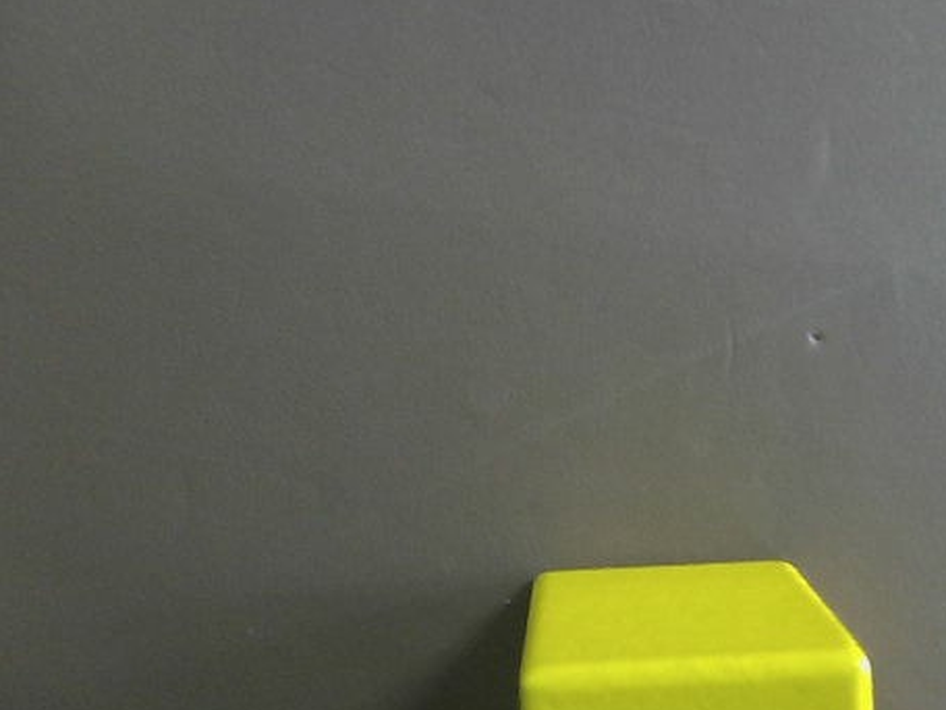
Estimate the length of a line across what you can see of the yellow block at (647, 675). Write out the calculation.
Actual size ≈ 4.9 cm
Edges: (521, 675), (870, 675)
Size in the image = 870 - 521 = 349 px
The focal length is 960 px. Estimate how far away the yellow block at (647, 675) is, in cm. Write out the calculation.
Depth = focal length · actual size / size in the image = 960 · 4.9 / 349 = 13.5 cm
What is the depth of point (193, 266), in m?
0.186
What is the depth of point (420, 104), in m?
0.188
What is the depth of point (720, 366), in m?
0.187
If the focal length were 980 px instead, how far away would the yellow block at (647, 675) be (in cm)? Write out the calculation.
Depth = focal length · actual size / size in the image = 980 · 4.9 / 349 = 13.8 cm
